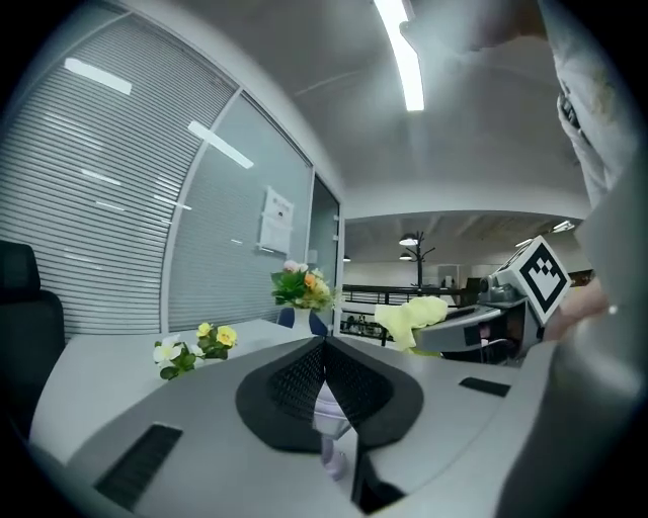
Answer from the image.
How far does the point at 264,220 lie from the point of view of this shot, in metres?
Depth: 1.064 metres.
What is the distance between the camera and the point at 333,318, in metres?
Close to 2.343 metres.
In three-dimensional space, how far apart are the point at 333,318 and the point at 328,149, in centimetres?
Around 269.9 centimetres.
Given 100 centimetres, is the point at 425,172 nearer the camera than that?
No
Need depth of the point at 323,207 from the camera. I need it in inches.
93.5 inches or so.
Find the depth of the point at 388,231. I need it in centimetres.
341.7 centimetres.
